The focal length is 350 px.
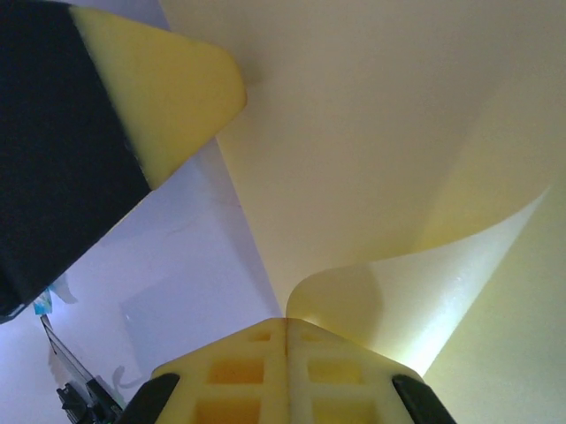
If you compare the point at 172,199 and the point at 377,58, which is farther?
the point at 172,199

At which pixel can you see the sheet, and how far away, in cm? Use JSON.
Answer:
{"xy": [398, 300], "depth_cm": 9.4}

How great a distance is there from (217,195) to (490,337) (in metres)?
0.098

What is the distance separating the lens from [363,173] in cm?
8.8

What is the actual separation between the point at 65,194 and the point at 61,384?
721mm

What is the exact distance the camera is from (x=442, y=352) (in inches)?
3.54

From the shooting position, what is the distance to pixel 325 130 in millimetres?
92

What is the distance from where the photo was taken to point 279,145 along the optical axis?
0.104m

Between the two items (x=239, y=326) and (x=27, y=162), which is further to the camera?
(x=239, y=326)

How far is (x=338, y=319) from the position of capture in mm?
110

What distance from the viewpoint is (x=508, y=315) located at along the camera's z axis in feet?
0.249

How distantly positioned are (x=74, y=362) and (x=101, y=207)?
56.3 centimetres

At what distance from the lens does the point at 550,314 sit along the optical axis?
70 mm

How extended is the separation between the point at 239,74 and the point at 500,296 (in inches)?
3.25

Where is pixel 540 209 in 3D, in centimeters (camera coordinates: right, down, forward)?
(4.9, 0.0, 6.6)

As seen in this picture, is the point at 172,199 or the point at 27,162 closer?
the point at 27,162

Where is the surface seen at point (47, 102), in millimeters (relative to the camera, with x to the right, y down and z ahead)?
(-42, -20, 61)

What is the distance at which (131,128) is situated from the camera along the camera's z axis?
0.221 feet
